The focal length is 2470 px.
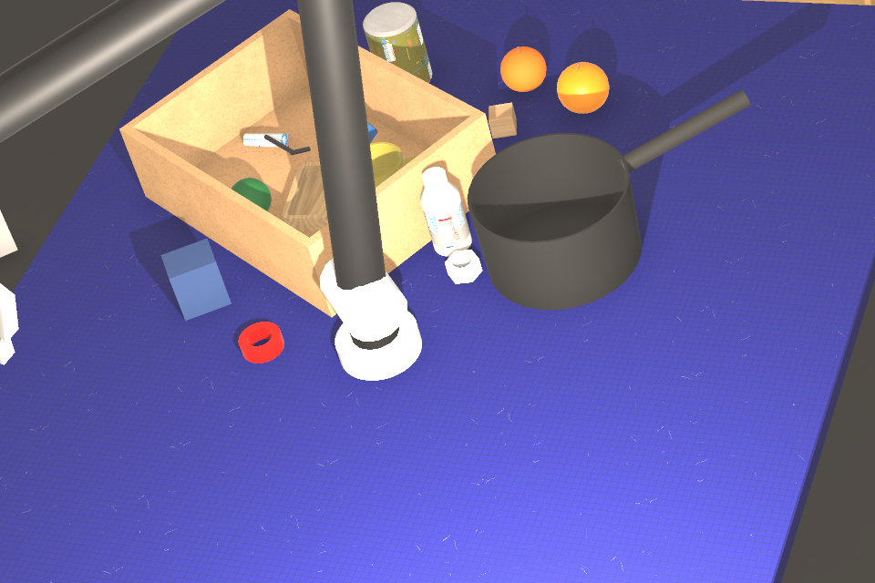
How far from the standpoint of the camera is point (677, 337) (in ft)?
9.602

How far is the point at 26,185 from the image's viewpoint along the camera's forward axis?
472.7 cm

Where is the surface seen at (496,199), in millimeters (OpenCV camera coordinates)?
(74, -116, 3089)

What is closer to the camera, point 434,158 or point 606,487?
point 606,487

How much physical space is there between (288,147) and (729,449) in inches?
32.48

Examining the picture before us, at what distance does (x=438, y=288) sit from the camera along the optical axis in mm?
3079

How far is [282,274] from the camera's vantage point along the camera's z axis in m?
3.124

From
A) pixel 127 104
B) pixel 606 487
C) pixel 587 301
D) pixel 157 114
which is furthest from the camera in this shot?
pixel 127 104

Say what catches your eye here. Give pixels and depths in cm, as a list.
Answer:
- hex key (285, 147): 329.5 cm
- block (196, 279): 310.0 cm

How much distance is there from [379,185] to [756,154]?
484 millimetres

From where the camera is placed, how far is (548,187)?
3.121m

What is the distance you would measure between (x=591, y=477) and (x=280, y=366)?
17.98 inches

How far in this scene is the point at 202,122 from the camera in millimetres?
3335

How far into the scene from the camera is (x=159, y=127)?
3.286 metres

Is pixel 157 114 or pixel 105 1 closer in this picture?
pixel 157 114

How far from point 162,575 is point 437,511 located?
32.3 centimetres

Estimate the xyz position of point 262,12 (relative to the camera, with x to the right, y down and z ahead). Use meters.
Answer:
(-0.254, -0.406, 3.591)

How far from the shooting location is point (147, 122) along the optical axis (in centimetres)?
326.8
